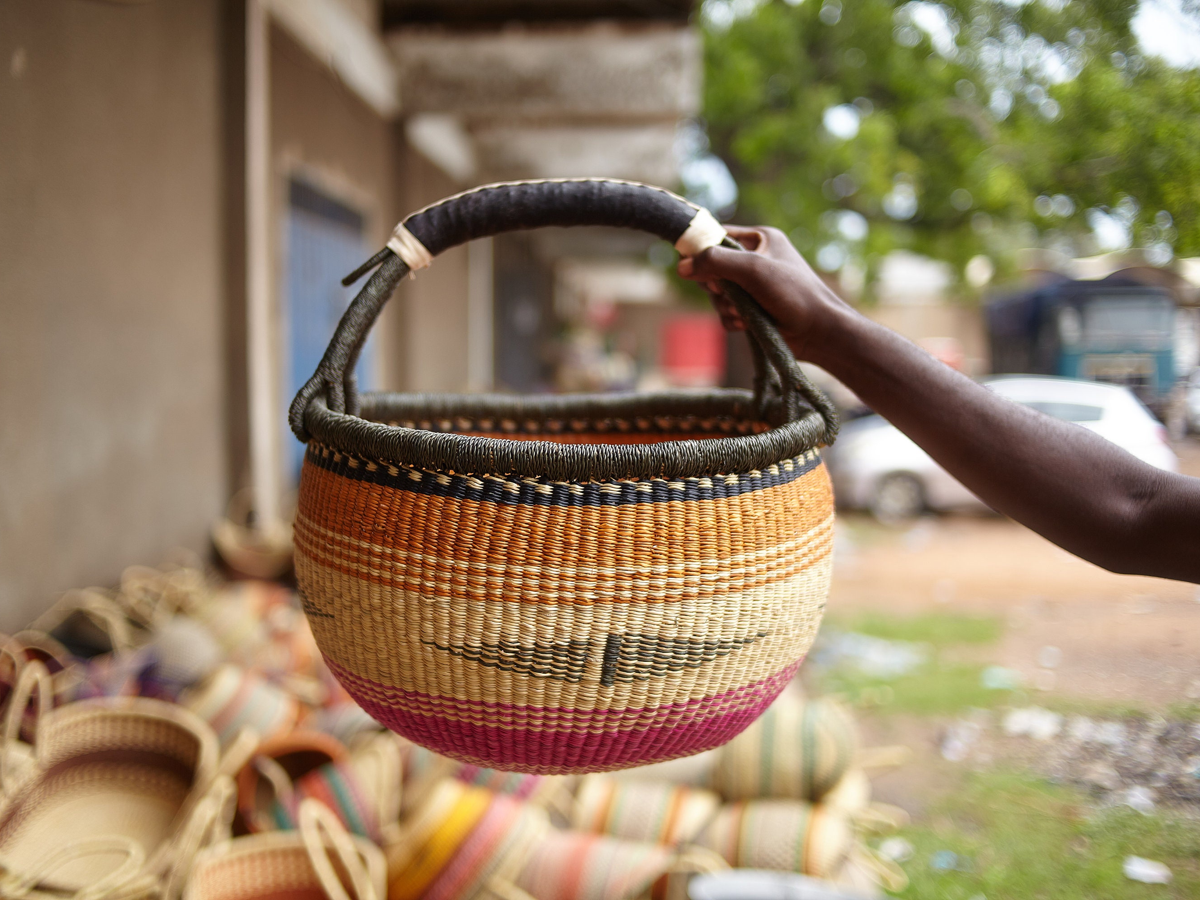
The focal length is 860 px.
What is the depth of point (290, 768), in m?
2.045
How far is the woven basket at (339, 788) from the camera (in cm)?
191.0
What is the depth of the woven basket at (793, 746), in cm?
223.8
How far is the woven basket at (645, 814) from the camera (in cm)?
200.6
